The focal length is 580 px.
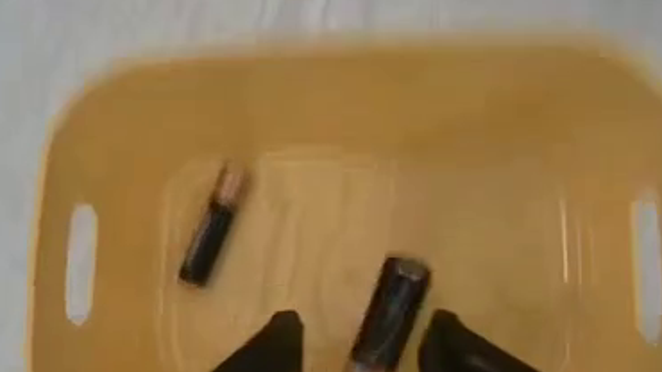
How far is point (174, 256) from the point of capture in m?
0.191

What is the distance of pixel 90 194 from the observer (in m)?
0.157

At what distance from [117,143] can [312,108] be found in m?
0.057

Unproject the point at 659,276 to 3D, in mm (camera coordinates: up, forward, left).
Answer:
(-26, 169, -93)

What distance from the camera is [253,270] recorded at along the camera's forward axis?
0.624 ft

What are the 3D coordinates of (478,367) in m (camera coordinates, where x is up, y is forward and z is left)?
(-0.025, 0.079, -0.020)

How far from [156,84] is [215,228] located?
0.053m

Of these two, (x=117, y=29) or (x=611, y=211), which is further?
(x=117, y=29)

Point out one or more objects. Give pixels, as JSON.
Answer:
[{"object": "yellow bin", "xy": [643, 127]}]

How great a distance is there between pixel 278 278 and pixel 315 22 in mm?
93

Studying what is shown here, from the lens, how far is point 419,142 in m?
0.190

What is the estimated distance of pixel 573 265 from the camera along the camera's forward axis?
18.1 cm

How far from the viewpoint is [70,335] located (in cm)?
15.5

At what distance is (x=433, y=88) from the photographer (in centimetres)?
15.9

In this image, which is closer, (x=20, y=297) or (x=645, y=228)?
(x=645, y=228)

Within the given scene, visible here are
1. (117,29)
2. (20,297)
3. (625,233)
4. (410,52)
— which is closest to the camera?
(410,52)

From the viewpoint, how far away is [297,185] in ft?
0.640

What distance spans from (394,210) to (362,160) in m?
0.020
